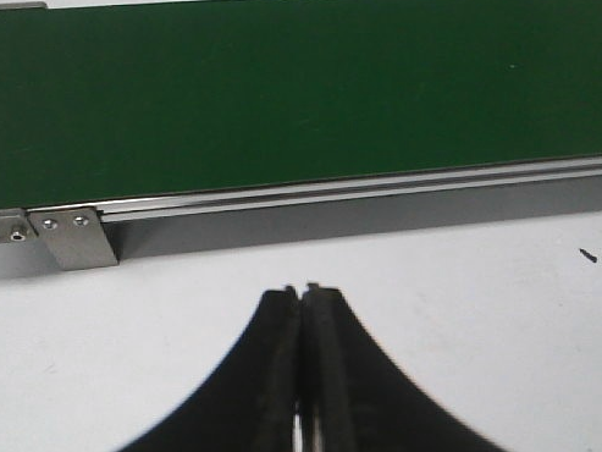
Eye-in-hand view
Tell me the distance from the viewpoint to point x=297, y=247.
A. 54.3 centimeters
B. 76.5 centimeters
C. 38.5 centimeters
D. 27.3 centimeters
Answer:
C
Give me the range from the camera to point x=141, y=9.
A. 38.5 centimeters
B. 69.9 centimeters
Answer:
A
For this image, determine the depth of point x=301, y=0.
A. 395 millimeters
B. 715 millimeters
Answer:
A
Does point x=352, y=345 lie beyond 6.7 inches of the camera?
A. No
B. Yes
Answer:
A
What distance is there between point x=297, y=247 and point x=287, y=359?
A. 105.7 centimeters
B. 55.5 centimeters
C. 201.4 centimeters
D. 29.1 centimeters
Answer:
D
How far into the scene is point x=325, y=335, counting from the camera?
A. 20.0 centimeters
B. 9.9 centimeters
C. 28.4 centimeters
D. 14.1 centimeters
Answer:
B
